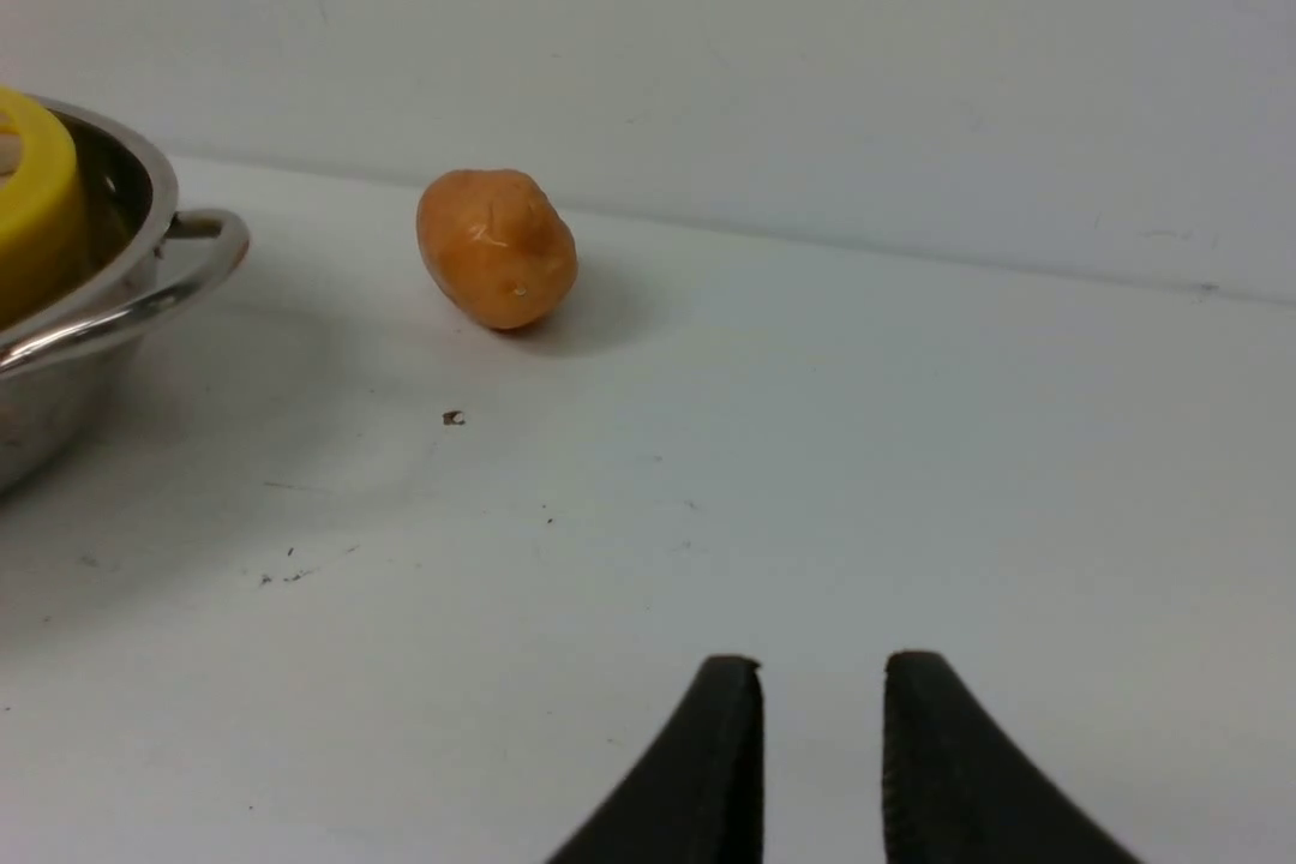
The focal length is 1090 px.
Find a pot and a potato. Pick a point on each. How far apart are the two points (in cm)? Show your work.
Pot: at (66, 349), depth ~ 30.4 cm
Potato: at (493, 235), depth ~ 43.9 cm
Gap across the image ~ 10.1 cm
Depth gap = 43.9 - 30.4 = 13.5 cm
Distance = sqrt(gap across the image**2 + depth gap**2) = sqrt(10.1**2 + 13.5**2) = 16.9 cm
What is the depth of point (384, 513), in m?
0.373
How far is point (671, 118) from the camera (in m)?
0.569
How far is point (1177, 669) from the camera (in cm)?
35.2
